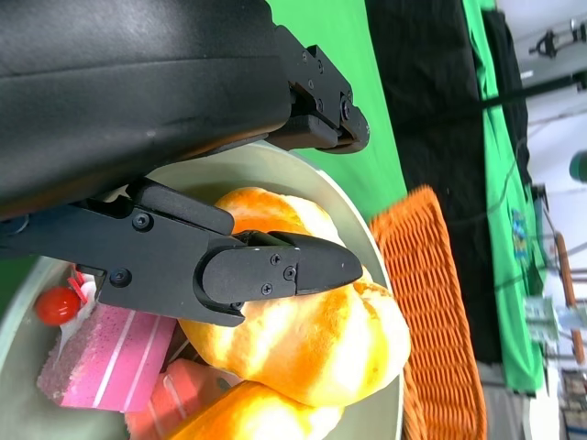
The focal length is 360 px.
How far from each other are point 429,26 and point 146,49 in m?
0.819

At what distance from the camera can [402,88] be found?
80.6cm

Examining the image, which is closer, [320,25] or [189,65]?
[189,65]

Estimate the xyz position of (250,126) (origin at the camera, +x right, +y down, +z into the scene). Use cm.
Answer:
(-1.2, -2.3, 8.7)

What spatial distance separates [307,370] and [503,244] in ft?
2.654

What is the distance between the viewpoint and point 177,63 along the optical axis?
0.070 meters

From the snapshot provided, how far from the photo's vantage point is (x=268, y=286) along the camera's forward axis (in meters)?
0.115

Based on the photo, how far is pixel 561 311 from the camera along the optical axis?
79.7 cm

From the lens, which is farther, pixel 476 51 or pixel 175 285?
pixel 476 51

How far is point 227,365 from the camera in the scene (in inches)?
5.03

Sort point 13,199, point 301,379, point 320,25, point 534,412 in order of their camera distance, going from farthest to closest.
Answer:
point 534,412 > point 320,25 > point 301,379 > point 13,199

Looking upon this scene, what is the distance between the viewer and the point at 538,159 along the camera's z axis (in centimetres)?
153.2

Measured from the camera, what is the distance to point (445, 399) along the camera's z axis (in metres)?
0.413

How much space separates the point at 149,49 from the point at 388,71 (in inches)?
32.89

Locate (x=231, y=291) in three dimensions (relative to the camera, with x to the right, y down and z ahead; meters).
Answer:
(-0.020, 0.021, 0.106)

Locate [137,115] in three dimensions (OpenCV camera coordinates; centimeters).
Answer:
(-2.9, -1.9, 6.4)

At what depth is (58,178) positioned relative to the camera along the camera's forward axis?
59 mm

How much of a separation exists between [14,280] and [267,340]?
0.118m

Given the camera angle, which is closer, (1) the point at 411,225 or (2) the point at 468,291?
(1) the point at 411,225

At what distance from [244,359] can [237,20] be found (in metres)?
0.106

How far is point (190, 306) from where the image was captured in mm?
99

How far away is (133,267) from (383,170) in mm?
430

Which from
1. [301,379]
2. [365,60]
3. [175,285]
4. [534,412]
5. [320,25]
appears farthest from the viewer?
[534,412]
